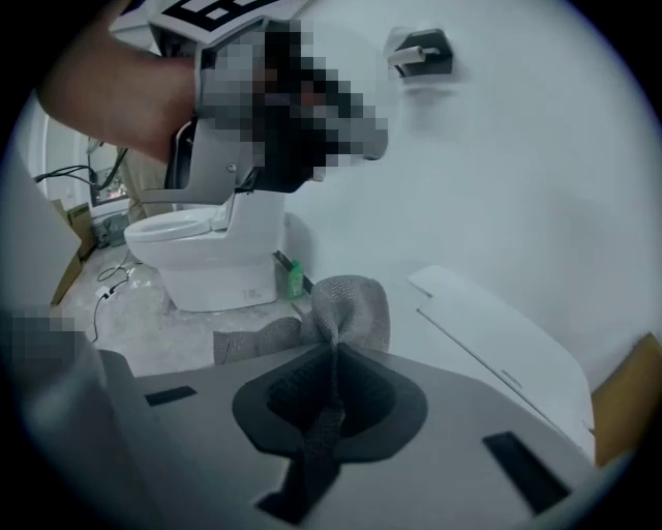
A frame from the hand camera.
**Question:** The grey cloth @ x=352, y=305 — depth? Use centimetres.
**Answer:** Roughly 12.2 cm.

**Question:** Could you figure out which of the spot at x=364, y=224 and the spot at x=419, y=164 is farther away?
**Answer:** The farther one is the spot at x=364, y=224.

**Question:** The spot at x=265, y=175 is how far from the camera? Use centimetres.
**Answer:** Looks like 11.7 cm.

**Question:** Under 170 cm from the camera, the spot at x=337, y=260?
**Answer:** yep

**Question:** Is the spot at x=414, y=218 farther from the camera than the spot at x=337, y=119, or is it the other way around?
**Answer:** Looks like the spot at x=414, y=218.

